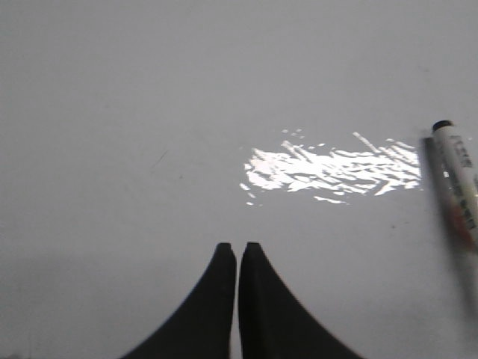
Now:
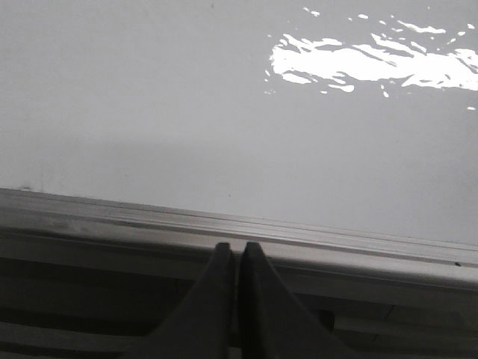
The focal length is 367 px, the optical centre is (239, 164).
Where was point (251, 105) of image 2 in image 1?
hidden
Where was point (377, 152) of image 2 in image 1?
[331, 298]
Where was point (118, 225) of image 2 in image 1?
out of view
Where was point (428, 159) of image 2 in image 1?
[376, 301]
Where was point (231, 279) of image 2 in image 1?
on the gripper
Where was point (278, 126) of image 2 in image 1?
hidden
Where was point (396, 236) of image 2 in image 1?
out of view
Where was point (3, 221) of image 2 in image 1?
out of view
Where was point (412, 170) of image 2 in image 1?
[364, 313]
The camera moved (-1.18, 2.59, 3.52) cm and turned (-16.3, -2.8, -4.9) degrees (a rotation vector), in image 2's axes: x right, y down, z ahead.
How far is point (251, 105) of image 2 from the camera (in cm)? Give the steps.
In image 1: hidden, so can't triangulate
Depth ≈ 19.8 cm
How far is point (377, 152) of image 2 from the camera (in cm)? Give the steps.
In image 1: (331, 298)
Lens distortion: small
Without the rotation = (331, 298) rotated by (16.3, 2.8, 4.9) degrees = (337, 197)
Shift in y = 197 - 152 = 45 px
Pixels from centre = 197 - 164 = 33 px
Depth = (focal length * move down - pixels from centre * move ahead) / shift = (367 * 2.59 - 33 * 3.52) / 45 = (950.53 - 116.16) / 45 = 834.37 / 45 = 18.5 cm
